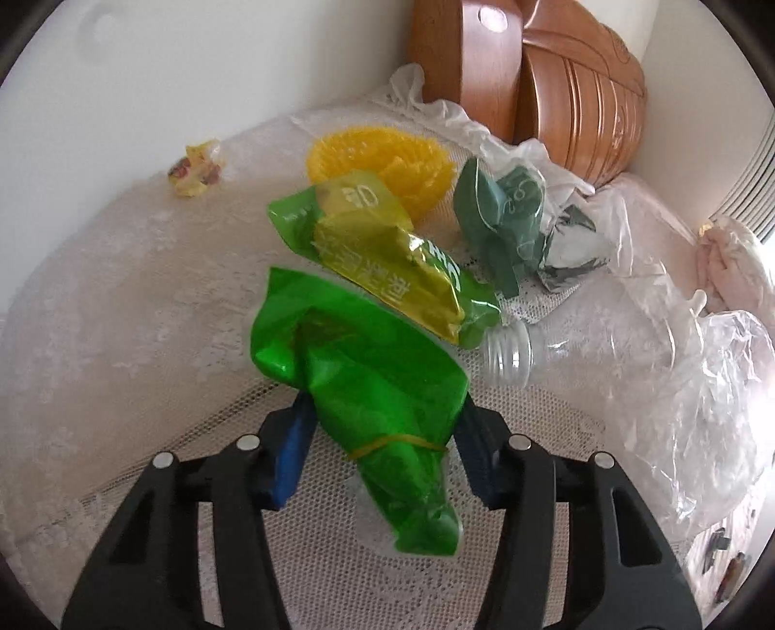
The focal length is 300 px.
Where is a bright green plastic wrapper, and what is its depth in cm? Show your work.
Location: (388, 392)
Edge pixels: (330, 435), (443, 349)
Apparent span = √((443 − 330)² + (435 − 349)²) = 142 px
Actual span ≈ 4.8 cm
Distance = focal length × actual span / apparent span = 300 × 4.8 / 142 = 10.1 cm
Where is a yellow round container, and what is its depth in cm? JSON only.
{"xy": [415, 167], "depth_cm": 14.5}
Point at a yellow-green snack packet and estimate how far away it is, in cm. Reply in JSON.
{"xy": [348, 224], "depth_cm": 11.5}
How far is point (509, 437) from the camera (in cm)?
7.7
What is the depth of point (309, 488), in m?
0.108
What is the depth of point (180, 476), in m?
0.060
